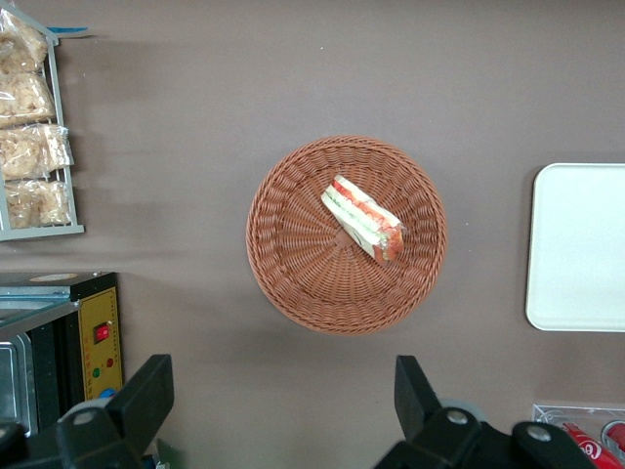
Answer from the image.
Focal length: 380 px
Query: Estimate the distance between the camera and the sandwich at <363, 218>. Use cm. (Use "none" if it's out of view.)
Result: 50
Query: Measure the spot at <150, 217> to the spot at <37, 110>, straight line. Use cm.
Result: 22
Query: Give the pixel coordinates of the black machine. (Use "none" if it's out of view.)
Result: <93, 337>
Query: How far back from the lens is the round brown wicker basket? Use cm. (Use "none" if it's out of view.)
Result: 60
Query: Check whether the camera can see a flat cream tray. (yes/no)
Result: yes
